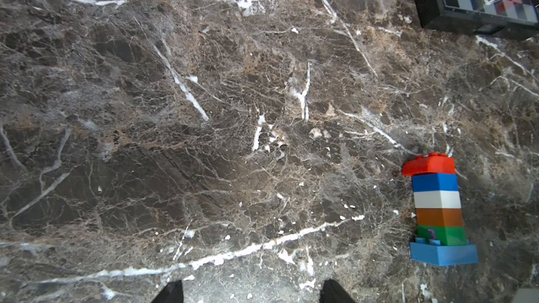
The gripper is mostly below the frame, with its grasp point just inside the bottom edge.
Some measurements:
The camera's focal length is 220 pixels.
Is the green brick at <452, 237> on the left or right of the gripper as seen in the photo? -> From what I can see, right.
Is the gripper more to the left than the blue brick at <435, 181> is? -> Yes.
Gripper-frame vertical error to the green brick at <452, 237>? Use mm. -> Shift 90 mm down.
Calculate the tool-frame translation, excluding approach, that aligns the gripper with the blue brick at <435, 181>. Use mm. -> Move the gripper 220 mm right and 44 mm down.
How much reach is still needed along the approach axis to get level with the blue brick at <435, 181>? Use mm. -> The blue brick at <435, 181> is 160 mm ahead.
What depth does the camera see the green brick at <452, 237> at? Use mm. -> Its depth is about 246 mm.
